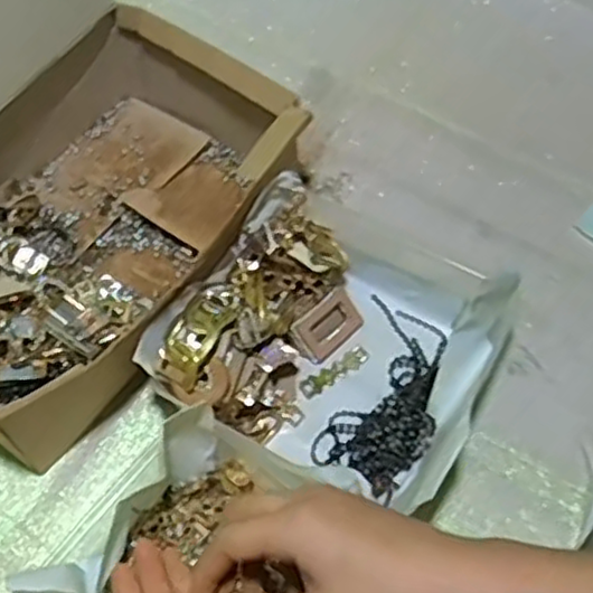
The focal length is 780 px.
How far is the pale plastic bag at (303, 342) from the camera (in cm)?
56.5
